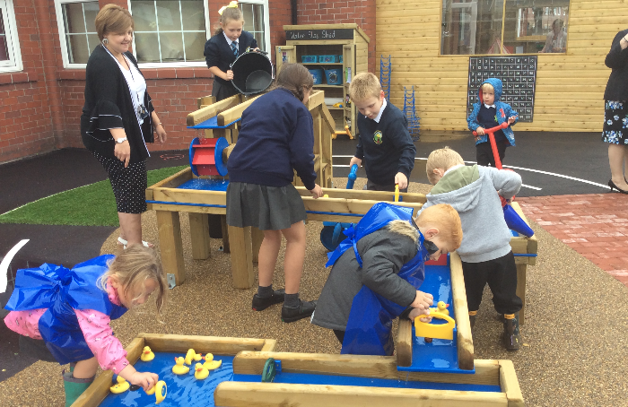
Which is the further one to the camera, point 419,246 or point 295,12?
point 295,12

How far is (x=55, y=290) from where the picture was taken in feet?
8.36

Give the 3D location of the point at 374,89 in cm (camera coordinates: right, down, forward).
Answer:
(45, -86, 422)

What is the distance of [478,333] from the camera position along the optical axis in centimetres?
369

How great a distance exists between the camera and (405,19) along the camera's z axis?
12.0 meters

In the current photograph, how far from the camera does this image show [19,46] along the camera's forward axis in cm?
962

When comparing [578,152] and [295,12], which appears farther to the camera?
[295,12]

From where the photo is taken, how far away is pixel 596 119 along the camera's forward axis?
1159 cm

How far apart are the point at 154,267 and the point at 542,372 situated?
228 centimetres

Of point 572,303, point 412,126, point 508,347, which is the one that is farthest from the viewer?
point 412,126

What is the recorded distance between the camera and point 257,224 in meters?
3.82

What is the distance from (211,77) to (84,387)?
26.9 feet

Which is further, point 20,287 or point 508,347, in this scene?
point 508,347

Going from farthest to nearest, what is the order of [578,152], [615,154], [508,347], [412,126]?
1. [412,126]
2. [578,152]
3. [615,154]
4. [508,347]

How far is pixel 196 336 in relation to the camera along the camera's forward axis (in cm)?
302

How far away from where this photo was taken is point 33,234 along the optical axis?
5879 millimetres

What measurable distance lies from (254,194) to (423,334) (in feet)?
5.29

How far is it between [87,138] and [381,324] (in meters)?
2.77

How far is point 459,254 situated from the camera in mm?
3355

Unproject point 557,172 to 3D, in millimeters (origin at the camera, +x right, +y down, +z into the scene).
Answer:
(3633, -462, 8391)

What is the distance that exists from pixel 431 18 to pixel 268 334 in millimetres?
9786

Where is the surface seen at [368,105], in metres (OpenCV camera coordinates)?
(0.41, -0.75, 4.30)

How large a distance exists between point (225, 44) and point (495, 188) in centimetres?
335
